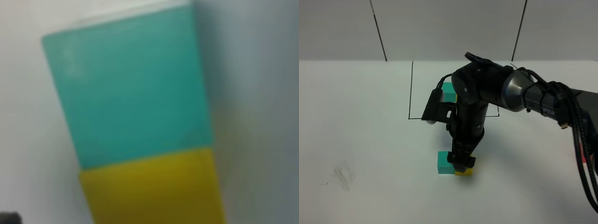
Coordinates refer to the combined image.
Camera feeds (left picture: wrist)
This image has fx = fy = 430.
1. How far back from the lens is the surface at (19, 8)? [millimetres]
Maybe 164 millimetres.
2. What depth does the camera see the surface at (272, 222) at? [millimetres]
That's 187 millimetres.
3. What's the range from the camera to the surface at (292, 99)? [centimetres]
Maybe 17.1 centimetres.
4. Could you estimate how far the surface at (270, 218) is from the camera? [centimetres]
Roughly 18.6 centimetres from the viewpoint.
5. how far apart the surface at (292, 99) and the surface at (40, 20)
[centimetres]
I'd say 10.3 centimetres.
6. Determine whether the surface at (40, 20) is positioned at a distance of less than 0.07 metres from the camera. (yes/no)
no
